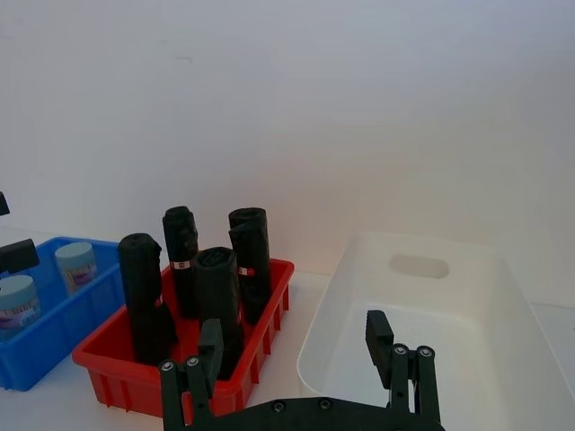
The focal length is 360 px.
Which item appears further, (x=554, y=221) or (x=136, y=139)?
(x=136, y=139)

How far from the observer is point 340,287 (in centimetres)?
44.0

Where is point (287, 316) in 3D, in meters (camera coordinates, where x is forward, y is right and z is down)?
(0.511, 0.002, 0.146)

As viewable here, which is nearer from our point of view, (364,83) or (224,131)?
(364,83)

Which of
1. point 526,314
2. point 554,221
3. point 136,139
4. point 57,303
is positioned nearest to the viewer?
point 526,314

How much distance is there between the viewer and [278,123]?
53.9 centimetres

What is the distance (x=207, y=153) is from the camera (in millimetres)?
591

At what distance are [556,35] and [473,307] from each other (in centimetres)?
34.1

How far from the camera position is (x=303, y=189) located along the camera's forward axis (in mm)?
567

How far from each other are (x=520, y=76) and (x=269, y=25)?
0.330 meters

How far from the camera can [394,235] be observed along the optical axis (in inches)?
19.07

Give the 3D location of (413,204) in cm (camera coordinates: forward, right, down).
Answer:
(52.5, 18.9, -1.7)

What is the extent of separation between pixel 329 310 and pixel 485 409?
7.17 inches

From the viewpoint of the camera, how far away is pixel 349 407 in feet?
0.351

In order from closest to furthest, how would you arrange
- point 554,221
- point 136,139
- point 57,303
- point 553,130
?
point 553,130, point 554,221, point 57,303, point 136,139

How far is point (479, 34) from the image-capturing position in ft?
1.391

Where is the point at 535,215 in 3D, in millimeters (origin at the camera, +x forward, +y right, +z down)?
(482, 343, 0)

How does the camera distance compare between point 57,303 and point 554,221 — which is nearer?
point 554,221

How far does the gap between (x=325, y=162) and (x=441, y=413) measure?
1.153 ft

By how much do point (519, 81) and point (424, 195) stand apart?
181mm

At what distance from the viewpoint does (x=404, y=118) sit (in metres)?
0.484

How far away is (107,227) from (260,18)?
0.500 meters

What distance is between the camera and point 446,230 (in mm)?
526
